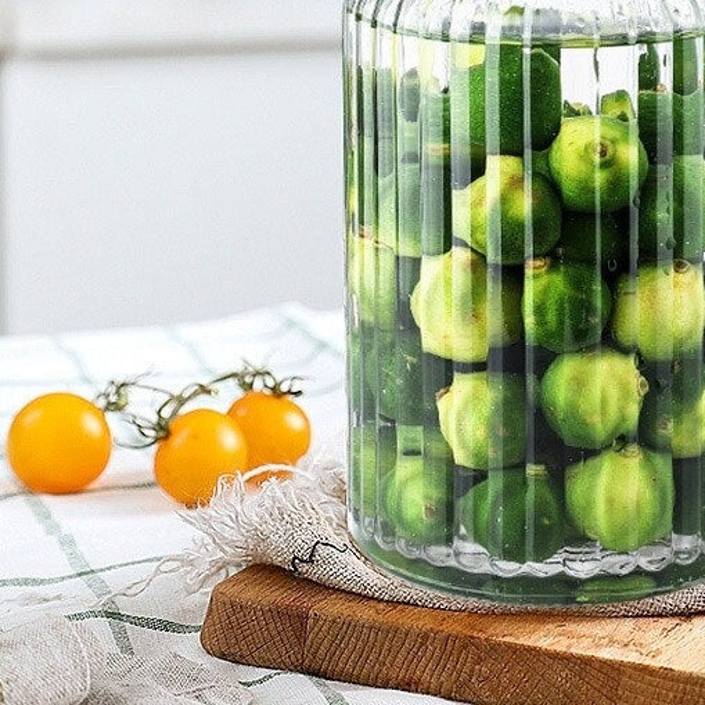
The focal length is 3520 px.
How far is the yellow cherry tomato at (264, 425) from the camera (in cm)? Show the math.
Endpoints: (229, 417), (308, 417)
Physical size ≈ 2.2 cm
Size in the image = 308 − 229 = 79 px
Distance = focal length × physical size ÷ size in the image = 3520 × 2.2 ÷ 79 = 98.0 cm
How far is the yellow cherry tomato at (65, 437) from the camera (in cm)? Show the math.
Endpoints: (5, 443), (113, 443)
Physical size ≈ 3.0 cm
Size in the image = 113 − 5 = 108 px
Distance = focal length × physical size ÷ size in the image = 3520 × 3.0 ÷ 108 = 97.8 cm
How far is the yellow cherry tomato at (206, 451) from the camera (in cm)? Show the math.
Endpoints: (159, 486), (235, 423)
Physical size ≈ 2.7 cm
Size in the image = √((235 − 159)² + (486 − 423)²) = 99 px
Distance = focal length × physical size ÷ size in the image = 3520 × 2.7 ÷ 99 = 96.0 cm
